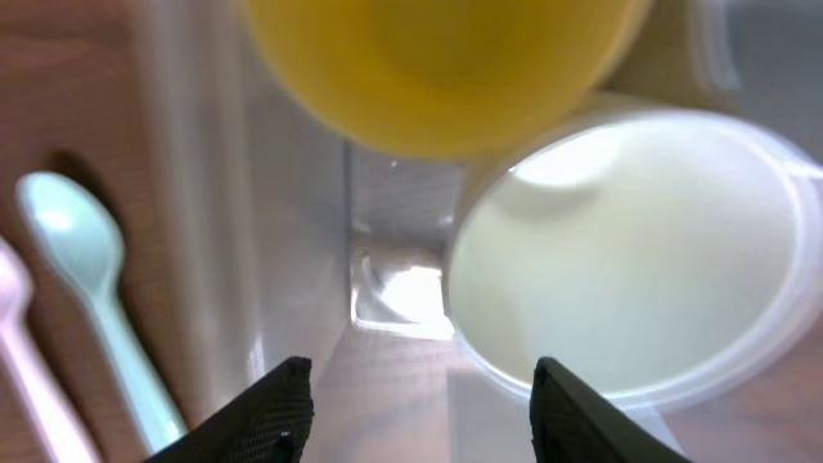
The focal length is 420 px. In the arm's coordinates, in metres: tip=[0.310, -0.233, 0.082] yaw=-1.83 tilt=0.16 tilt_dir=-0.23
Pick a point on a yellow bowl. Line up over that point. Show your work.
Yellow bowl: at (441, 77)
Spot straight below the gripper: (413, 248)
Error right in the picture ≈ 0.010 m
Error up in the picture ≈ 0.070 m
Picture right, in the arm's axes = (cos(yaw), sin(yaw)) = (cos(-1.83), sin(-1.83)) = (-0.256, -0.967)
Picture up, in the arm's axes = (-sin(yaw), cos(yaw)) = (0.967, -0.256)
Move = error right · picture right + error up · picture up = 0.010 · (-0.256, -0.967) + 0.070 · (0.967, -0.256) = (0.065, -0.028) m
Goal = tip + move = (0.310, -0.233) + (0.065, -0.028) = (0.375, -0.261) m
Length of the move = √(0.065² + (-0.028)²) = 0.071 m
Lined up already (within 0.02 m)? 0.071 ≥ 0.02, so no
